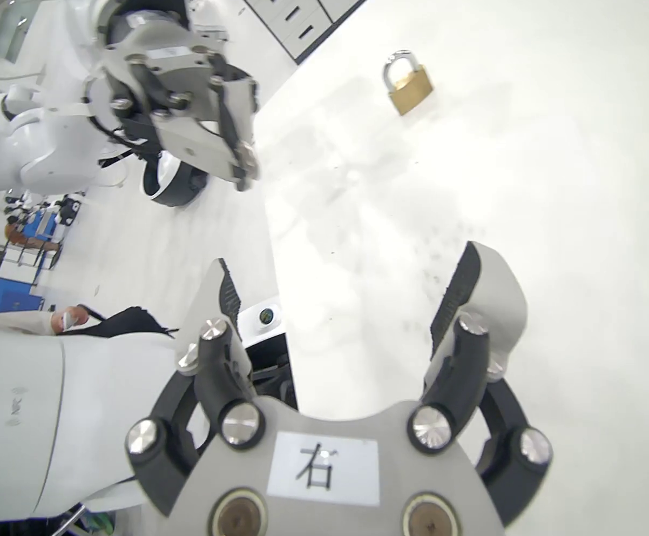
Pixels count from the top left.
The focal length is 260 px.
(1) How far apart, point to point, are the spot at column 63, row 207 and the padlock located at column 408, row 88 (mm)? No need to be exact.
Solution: 5663
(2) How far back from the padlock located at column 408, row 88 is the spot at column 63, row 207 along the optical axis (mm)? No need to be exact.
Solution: 3652
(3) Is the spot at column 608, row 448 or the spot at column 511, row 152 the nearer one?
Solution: spot at column 608, row 448
